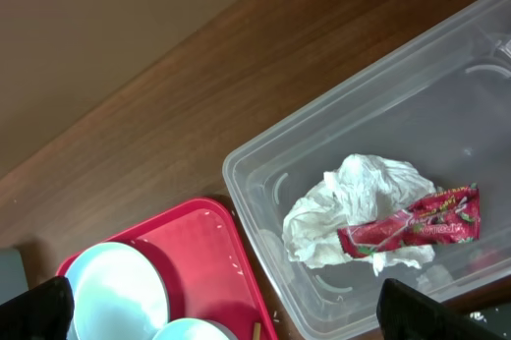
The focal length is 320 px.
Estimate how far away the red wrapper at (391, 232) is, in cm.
29.7
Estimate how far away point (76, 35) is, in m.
0.395
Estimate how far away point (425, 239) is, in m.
0.294
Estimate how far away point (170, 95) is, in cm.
47.7
